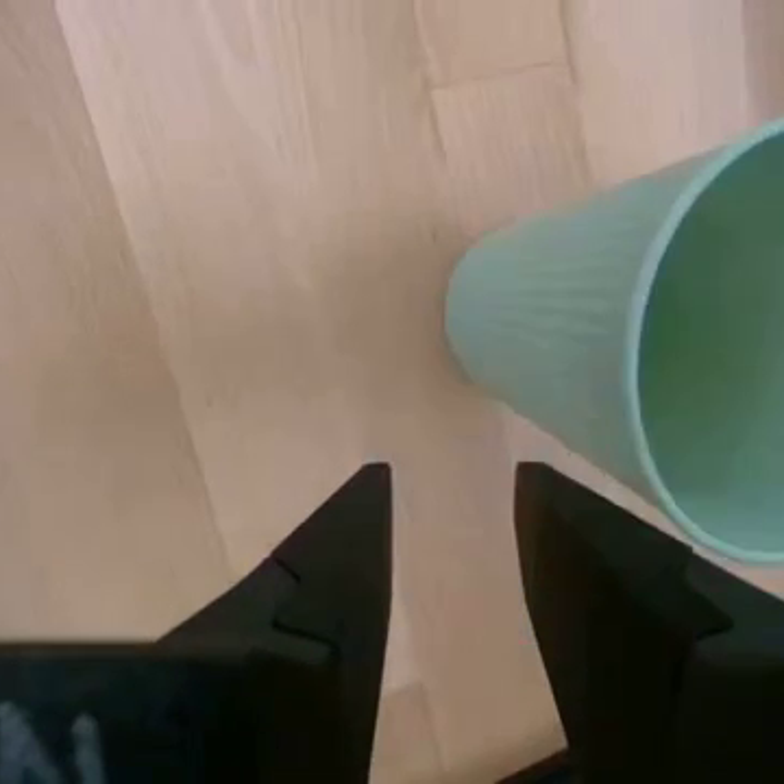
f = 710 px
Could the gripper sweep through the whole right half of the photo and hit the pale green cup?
yes
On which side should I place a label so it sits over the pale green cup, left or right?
right
